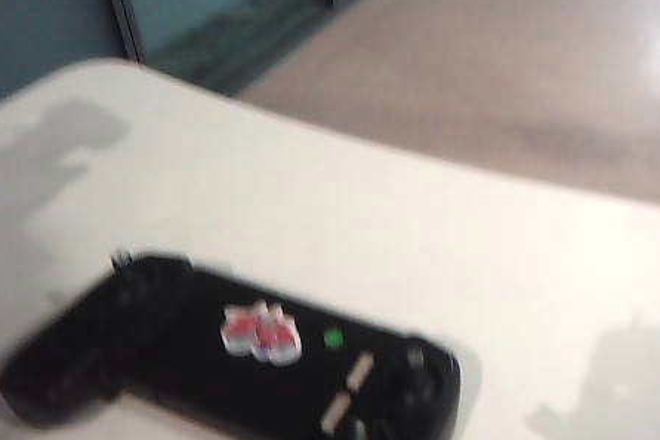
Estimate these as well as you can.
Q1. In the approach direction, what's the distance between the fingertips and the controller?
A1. 177 mm.

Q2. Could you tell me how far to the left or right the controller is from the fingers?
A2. Left 80 mm.

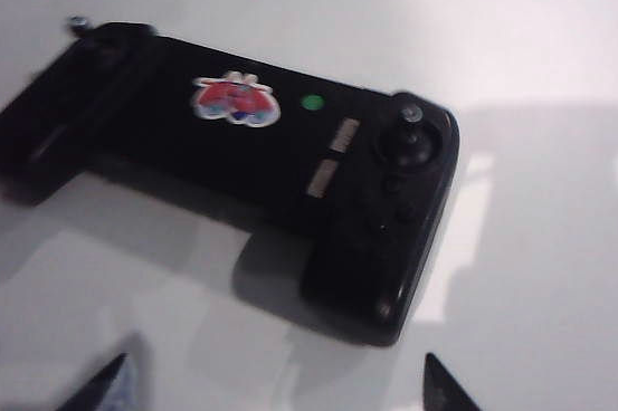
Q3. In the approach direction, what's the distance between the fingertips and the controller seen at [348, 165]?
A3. 125 mm.

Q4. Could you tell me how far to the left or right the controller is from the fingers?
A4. Right 17 mm.

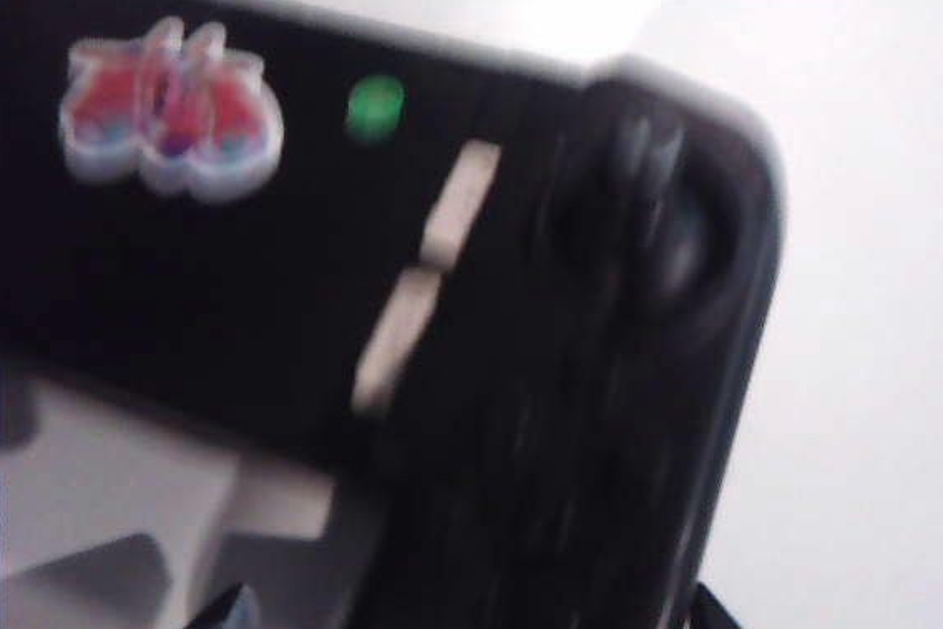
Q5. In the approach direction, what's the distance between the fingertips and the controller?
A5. 32 mm.

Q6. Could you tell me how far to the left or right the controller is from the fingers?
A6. Left 2 mm.

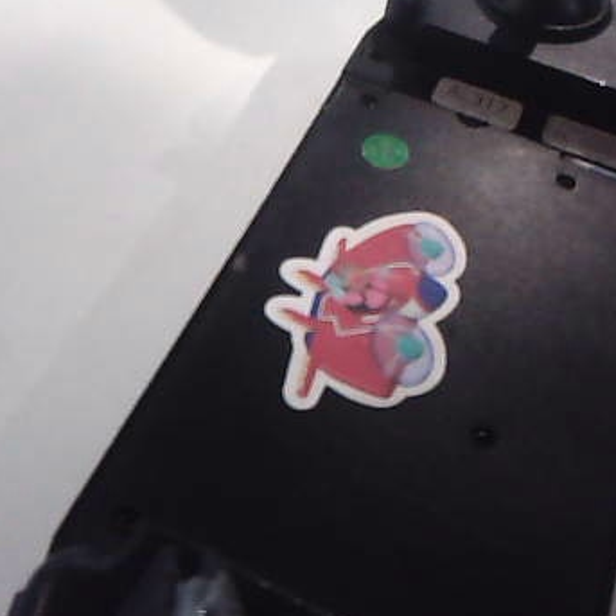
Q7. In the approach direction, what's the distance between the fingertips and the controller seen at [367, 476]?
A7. 30 mm.

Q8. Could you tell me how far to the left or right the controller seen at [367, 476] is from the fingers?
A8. Right 25 mm.

